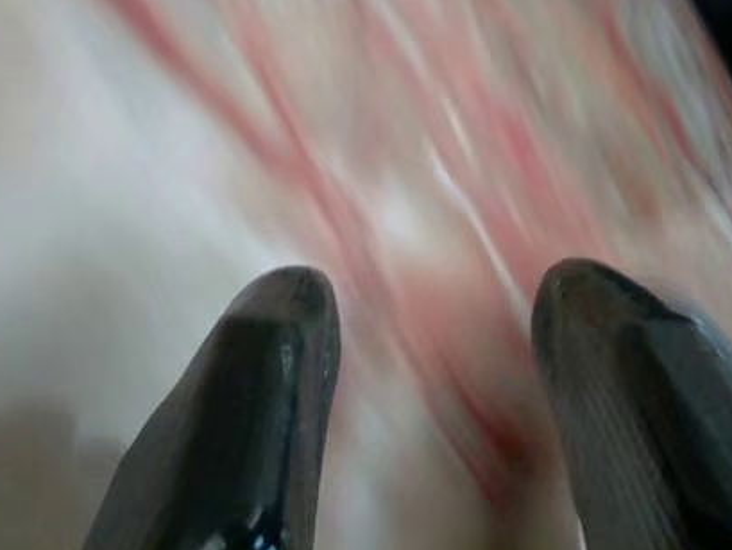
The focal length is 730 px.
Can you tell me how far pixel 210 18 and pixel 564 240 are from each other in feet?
0.52

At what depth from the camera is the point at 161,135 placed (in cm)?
13.7

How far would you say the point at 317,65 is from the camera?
0.604 feet

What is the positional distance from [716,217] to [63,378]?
470mm

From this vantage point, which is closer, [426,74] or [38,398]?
[38,398]

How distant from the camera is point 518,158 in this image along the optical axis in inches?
10.20

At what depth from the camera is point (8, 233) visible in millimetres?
107

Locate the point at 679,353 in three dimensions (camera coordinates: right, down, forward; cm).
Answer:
(3.1, 0.8, 7.0)

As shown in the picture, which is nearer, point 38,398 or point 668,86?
point 38,398

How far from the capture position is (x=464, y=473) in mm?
167

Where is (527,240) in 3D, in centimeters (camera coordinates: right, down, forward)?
(5.4, -1.1, 23.9)

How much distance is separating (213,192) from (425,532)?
0.08m

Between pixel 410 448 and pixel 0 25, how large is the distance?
4.40 inches

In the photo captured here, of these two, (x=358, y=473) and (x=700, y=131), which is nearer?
(x=358, y=473)

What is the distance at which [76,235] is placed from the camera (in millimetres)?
115

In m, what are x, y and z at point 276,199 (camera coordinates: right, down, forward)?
(-0.019, -0.016, 0.155)

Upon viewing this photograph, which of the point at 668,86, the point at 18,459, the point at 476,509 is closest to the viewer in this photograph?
the point at 18,459

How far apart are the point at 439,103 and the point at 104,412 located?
6.11 inches

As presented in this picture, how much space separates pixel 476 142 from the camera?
0.24 metres

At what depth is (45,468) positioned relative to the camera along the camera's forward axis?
0.10m

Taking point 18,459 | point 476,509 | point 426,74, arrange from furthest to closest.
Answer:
1. point 426,74
2. point 476,509
3. point 18,459

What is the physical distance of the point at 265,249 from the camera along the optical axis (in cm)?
14.7

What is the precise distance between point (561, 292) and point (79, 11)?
0.329ft
